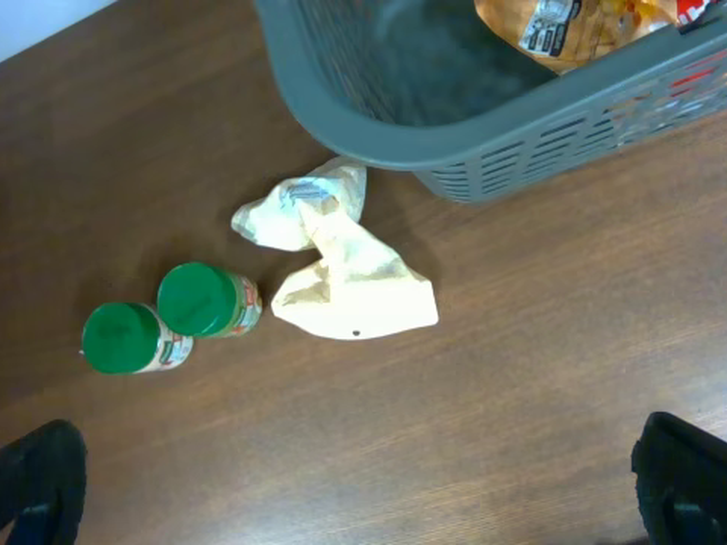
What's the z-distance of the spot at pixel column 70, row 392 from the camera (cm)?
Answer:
approx. 56.2 cm
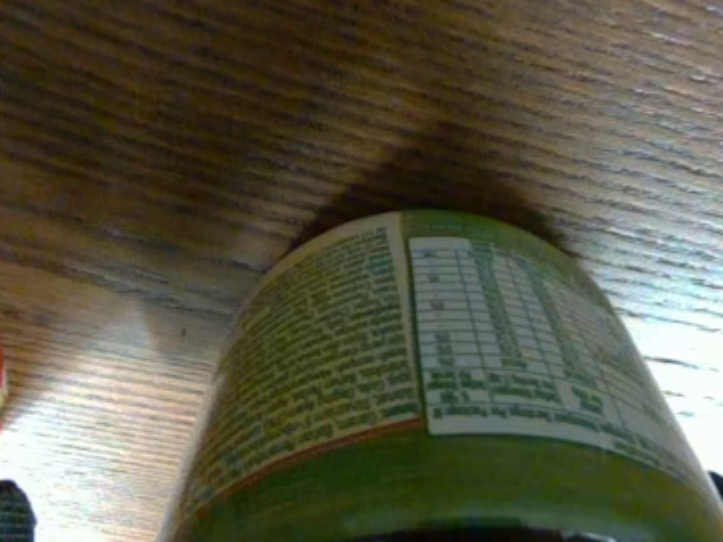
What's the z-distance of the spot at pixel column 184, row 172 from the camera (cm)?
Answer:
approx. 9.9 cm
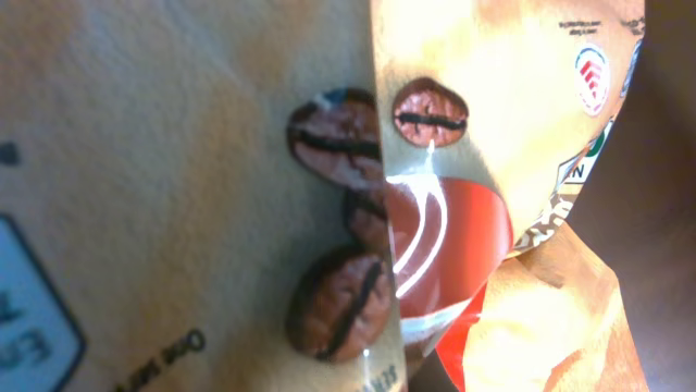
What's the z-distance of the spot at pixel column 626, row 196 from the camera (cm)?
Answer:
approx. 35.9 cm
